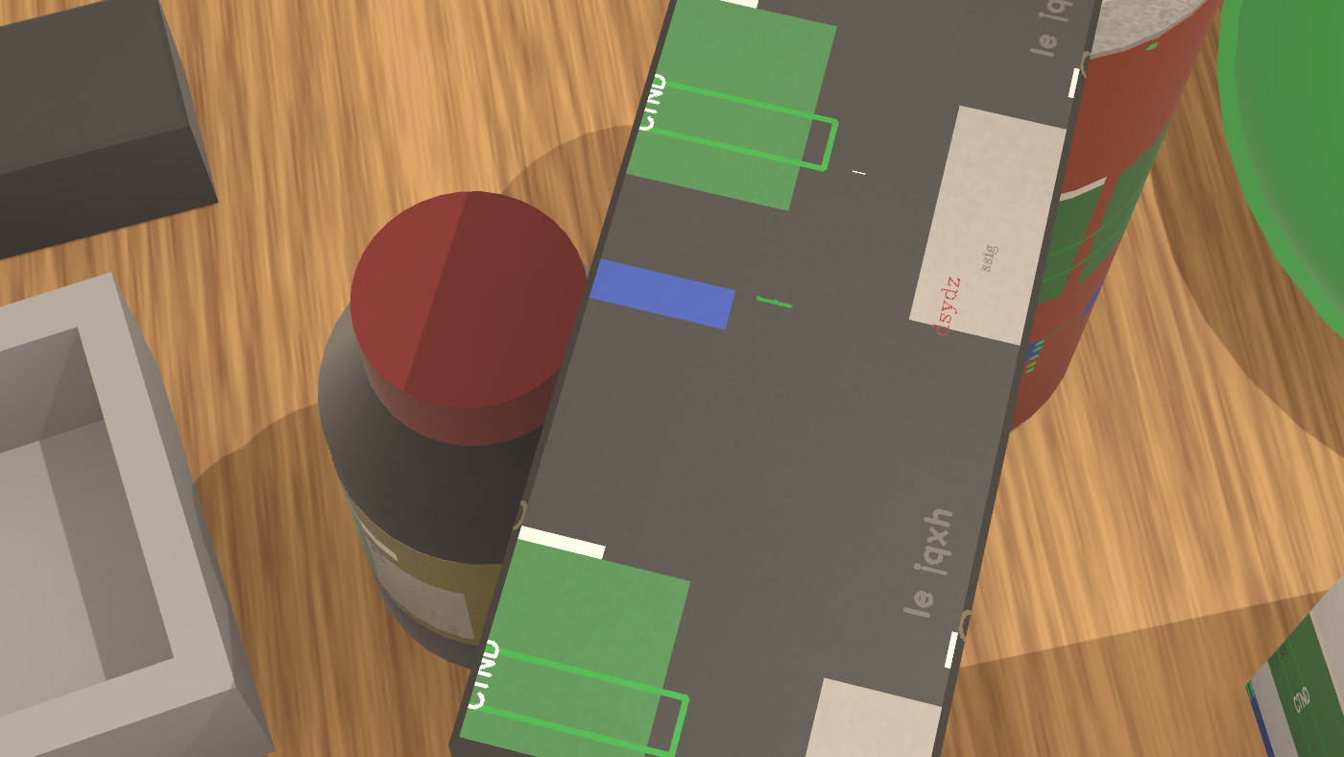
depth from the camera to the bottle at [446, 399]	290 millimetres
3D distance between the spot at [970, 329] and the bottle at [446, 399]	92 millimetres
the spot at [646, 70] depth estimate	415 millimetres
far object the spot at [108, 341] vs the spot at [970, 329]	the spot at [108, 341]
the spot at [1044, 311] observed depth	338 millimetres
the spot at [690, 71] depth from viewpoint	227 millimetres
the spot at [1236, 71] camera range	388 millimetres
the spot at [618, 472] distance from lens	211 millimetres
